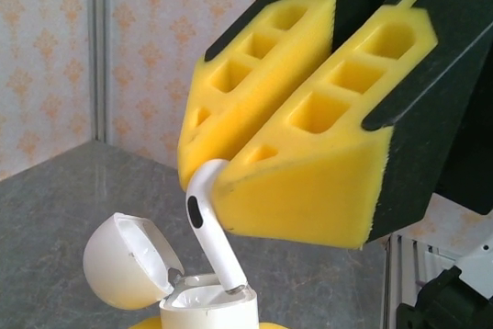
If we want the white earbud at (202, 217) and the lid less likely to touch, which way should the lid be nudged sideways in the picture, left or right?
left
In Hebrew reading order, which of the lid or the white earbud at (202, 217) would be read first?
the white earbud
